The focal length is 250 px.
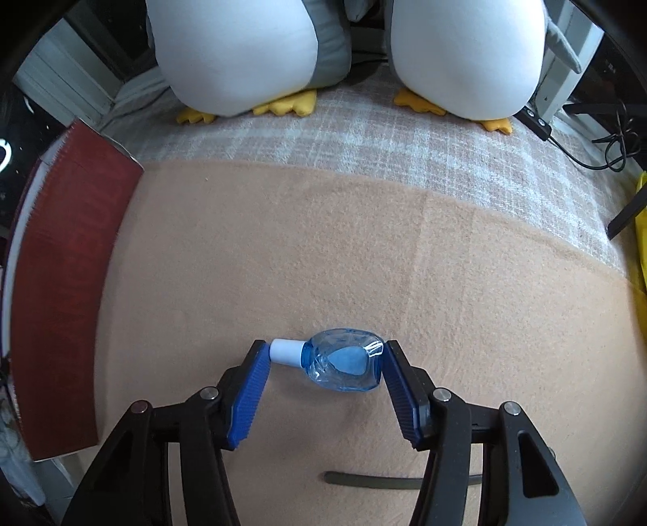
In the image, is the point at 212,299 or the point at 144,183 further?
the point at 144,183

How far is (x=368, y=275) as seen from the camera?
5.47 inches

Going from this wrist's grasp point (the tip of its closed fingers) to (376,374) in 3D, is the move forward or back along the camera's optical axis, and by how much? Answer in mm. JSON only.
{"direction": "back", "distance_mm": 20}

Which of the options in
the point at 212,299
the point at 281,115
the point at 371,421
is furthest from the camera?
the point at 281,115

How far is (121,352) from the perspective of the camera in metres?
0.15

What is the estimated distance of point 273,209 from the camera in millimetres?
155

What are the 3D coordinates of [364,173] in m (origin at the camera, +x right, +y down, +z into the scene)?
(0.027, -0.070, 0.153)

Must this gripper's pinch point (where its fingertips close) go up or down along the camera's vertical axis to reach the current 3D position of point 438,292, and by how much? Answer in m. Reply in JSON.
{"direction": "up", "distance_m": 0.029}

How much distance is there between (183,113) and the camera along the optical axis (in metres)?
0.19

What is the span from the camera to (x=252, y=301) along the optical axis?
0.476 feet

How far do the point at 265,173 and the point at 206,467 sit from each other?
170 mm

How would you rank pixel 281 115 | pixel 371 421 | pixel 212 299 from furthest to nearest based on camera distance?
1. pixel 281 115
2. pixel 212 299
3. pixel 371 421

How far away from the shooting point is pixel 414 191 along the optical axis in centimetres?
14.4

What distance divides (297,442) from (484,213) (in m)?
0.18

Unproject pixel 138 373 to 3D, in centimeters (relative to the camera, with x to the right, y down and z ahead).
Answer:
(-14.8, 7.5, 14.8)

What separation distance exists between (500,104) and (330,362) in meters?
0.21

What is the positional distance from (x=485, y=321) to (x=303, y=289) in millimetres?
110

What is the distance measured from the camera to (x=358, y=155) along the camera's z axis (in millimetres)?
156

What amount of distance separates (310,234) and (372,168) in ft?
0.20

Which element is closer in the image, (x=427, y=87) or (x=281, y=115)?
(x=427, y=87)

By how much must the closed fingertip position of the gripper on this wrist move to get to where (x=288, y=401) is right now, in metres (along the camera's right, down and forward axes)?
(-0.022, 0.034, 0.002)

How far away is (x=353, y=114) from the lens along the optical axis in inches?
6.49

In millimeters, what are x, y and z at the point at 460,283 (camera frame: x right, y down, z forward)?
(80, 2, 130)

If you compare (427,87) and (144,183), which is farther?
(144,183)

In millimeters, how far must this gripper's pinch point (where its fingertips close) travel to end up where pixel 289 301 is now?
34

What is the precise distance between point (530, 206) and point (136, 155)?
1.274 ft

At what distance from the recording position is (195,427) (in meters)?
0.05
